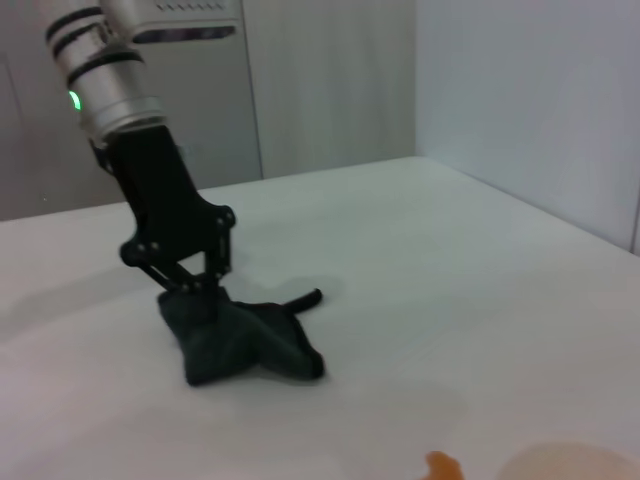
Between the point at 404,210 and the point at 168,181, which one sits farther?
the point at 404,210

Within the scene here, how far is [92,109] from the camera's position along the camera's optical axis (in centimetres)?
38.1

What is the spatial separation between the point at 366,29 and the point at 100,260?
0.809 metres

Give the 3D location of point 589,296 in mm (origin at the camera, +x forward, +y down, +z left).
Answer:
(507, 45, -218)

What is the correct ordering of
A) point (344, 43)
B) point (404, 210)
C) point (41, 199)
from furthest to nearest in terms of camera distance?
1. point (41, 199)
2. point (344, 43)
3. point (404, 210)

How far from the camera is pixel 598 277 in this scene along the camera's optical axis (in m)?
0.535

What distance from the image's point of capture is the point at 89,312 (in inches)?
20.44

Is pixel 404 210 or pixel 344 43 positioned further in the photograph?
pixel 344 43

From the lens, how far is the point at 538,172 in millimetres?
665

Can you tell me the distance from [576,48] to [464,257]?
0.226 metres

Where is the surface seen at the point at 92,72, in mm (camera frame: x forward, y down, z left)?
(380, -106, 146)

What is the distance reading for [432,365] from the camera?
429mm

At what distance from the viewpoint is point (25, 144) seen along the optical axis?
5.985ft

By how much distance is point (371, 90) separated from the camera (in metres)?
1.249

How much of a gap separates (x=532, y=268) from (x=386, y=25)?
0.735 meters

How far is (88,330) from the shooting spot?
1.616ft

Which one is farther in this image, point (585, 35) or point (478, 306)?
point (585, 35)

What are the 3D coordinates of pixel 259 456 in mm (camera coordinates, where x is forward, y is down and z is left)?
(358, 126, 40)

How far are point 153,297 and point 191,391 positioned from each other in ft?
0.476

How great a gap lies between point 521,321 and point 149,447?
0.287 meters

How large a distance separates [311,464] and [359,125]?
3.474 ft

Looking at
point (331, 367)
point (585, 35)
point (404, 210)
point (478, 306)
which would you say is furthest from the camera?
point (404, 210)

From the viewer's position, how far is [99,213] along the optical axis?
728 mm
